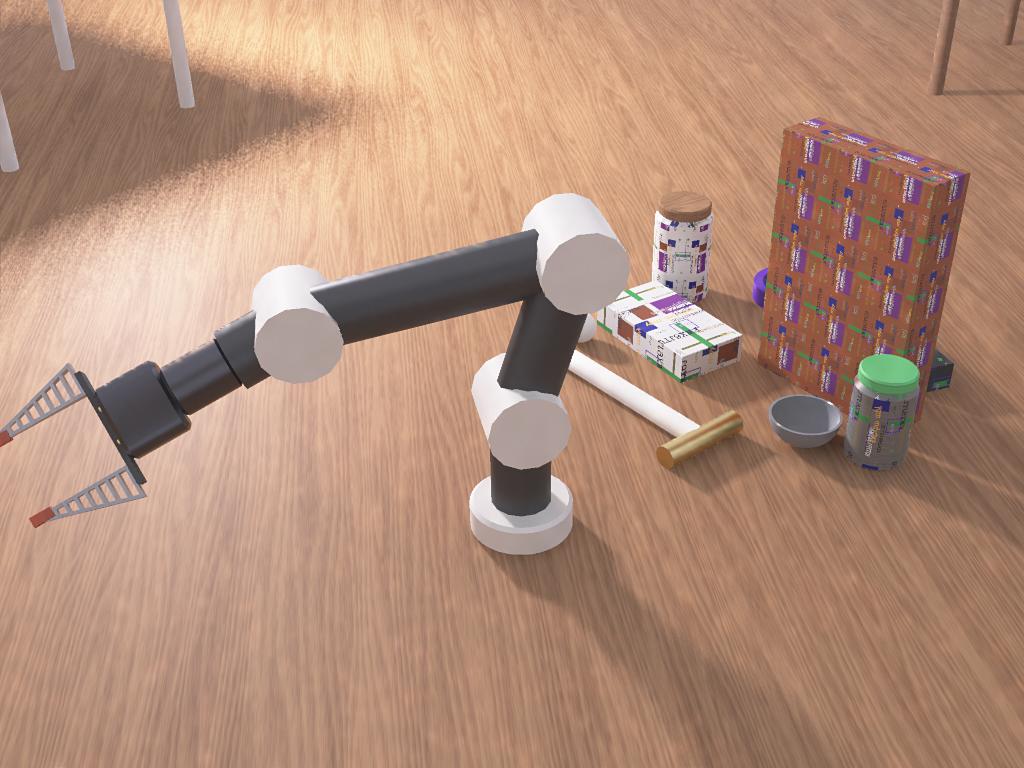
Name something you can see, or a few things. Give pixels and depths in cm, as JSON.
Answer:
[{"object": "box", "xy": [671, 331], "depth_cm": 151.1}]

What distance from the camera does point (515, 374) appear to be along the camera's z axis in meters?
1.137

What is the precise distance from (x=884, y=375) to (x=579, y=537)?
362 millimetres

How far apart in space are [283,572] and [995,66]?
1.919m

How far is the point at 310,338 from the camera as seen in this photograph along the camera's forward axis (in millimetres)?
1109

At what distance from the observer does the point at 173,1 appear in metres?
2.208

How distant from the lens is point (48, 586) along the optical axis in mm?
1189

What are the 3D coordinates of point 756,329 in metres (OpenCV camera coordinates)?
(0.318, -0.071, 1.587)

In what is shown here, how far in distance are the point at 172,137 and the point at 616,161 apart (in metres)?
0.797

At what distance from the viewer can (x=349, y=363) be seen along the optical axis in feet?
5.019

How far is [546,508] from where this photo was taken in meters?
1.225

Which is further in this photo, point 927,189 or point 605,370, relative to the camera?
point 605,370

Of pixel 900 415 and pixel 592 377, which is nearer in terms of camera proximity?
pixel 900 415

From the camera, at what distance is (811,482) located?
1.312 metres

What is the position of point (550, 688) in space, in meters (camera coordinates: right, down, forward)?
(0.034, 0.266, 1.069)

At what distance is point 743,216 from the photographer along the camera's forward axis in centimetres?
187.7

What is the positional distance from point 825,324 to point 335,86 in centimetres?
133.6

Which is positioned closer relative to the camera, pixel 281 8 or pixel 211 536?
pixel 211 536
